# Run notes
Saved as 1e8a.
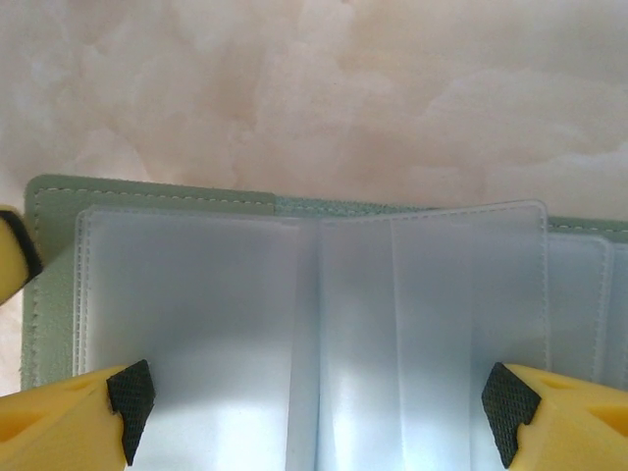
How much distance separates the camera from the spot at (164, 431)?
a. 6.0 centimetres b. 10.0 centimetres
b
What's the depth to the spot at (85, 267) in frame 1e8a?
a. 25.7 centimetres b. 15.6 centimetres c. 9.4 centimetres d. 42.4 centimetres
c
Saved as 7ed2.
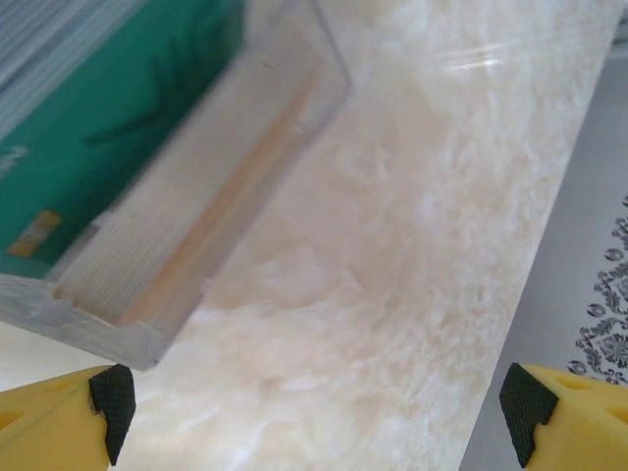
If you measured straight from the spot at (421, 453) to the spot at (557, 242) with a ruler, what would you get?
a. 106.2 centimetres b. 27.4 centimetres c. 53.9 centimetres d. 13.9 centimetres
b
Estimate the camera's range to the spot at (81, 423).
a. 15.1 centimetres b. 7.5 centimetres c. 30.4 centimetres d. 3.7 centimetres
b
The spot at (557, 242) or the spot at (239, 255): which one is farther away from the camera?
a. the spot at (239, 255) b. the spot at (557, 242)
b
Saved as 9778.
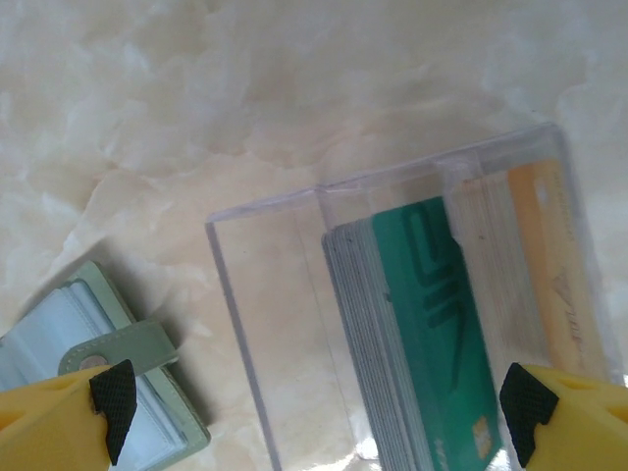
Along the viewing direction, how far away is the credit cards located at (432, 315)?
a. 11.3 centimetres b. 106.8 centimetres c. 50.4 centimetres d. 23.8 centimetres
a
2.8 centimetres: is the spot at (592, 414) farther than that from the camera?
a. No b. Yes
b
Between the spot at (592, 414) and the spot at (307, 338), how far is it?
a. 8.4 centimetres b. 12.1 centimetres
b
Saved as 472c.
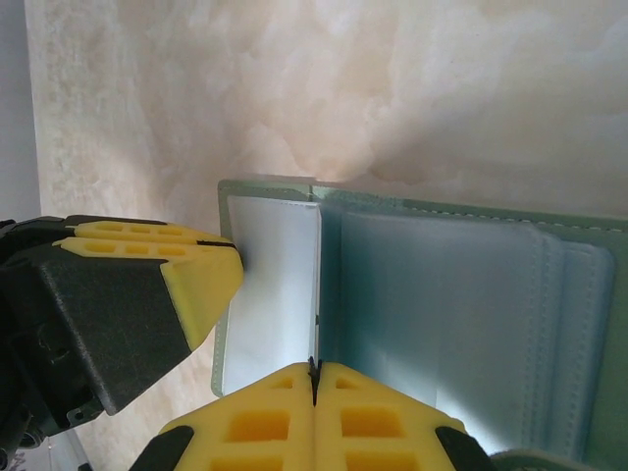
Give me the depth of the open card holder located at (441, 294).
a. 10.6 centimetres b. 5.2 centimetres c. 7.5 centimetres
a
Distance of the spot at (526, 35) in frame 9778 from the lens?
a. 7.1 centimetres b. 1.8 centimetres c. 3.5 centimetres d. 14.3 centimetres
d
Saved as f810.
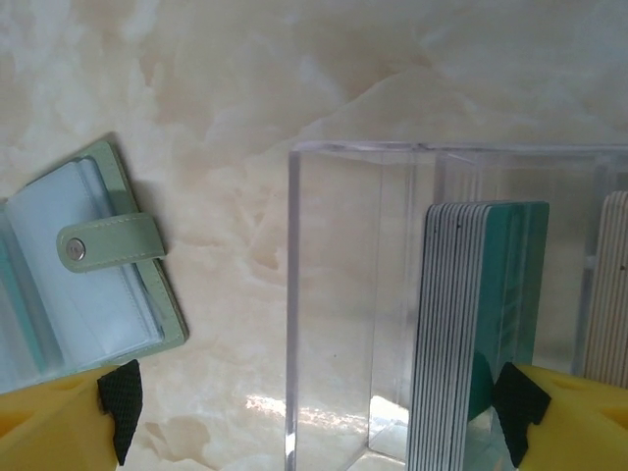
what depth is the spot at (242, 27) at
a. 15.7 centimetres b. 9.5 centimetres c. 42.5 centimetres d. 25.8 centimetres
a
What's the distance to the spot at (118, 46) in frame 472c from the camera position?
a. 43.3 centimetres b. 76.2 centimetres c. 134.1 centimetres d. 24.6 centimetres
d
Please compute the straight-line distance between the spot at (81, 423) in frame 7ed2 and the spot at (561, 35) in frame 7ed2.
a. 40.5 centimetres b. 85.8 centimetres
a
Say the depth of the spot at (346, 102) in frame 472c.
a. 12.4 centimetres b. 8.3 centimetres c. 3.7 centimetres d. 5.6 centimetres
a
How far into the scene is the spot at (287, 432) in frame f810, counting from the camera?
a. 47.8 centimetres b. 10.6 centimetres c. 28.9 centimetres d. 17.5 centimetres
d
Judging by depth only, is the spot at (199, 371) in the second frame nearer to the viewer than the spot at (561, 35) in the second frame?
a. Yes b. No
a
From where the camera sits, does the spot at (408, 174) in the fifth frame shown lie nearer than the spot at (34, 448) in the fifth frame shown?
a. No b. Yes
a
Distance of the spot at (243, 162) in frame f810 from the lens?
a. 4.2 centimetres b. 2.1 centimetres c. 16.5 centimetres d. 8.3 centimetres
c
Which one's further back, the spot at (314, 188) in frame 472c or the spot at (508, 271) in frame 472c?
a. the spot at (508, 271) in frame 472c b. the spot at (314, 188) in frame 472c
b
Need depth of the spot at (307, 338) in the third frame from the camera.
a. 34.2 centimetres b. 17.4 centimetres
b
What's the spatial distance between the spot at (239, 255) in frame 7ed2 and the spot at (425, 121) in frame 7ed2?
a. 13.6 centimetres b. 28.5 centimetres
a
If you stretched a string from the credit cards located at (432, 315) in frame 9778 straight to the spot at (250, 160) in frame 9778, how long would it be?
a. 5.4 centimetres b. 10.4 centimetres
b
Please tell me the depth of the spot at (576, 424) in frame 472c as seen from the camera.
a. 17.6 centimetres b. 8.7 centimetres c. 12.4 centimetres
b
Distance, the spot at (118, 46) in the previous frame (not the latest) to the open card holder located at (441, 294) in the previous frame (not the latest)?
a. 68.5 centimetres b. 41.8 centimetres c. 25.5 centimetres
c
